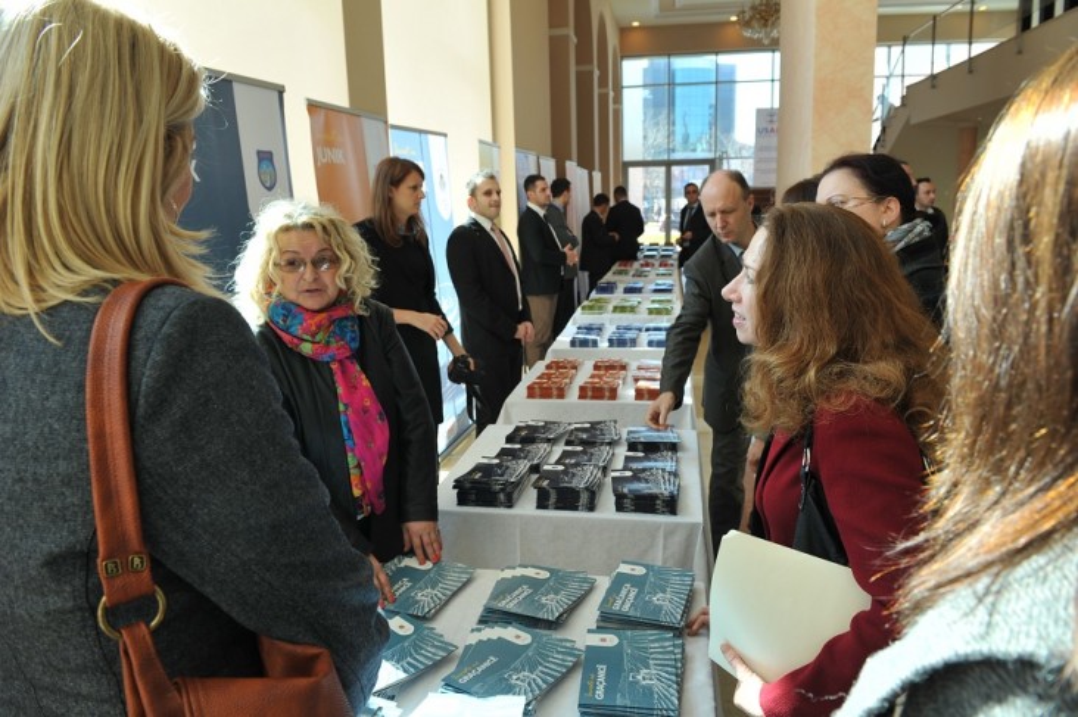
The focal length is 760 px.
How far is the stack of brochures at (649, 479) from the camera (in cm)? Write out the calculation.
Edge pixels: (611, 483), (680, 483)
Physical span: about 18.4 cm
Span in pixels = 680 - 611 = 69 px
Depth = focal length * physical span / span in pixels = 760 * 18.4 / 69 = 202.7 cm
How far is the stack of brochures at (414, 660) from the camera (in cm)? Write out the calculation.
Edge pixels: (404, 615), (391, 699)
Physical span: about 14.9 cm
Span in pixels = sqrt((404 - 391)^2 + (699 - 615)^2) = 85 px
Depth = focal length * physical span / span in pixels = 760 * 14.9 / 85 = 133.2 cm
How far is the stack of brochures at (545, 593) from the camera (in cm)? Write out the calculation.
Edge pixels: (480, 620), (595, 579)
Physical span: about 24.4 cm
Span in pixels = sqrt((595 - 480)^2 + (620 - 579)^2) = 122 px
Depth = focal length * physical span / span in pixels = 760 * 24.4 / 122 = 152.0 cm
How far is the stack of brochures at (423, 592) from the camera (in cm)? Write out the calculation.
Edge pixels: (384, 569), (473, 569)
Physical span: about 19.0 cm
Span in pixels = 473 - 384 = 89 px
Depth = focal length * physical span / span in pixels = 760 * 19.0 / 89 = 162.2 cm
